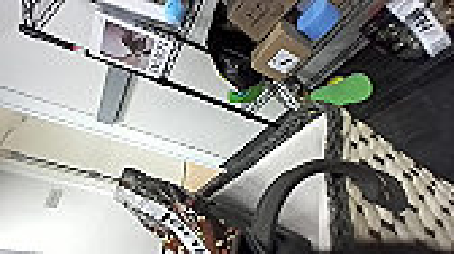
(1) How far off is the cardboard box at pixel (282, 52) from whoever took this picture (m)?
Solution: 0.798 m, roughly.
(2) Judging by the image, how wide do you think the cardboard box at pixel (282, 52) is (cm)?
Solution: Something like 16.8 cm.
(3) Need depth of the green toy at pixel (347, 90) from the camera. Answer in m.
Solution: 0.966 m or so.
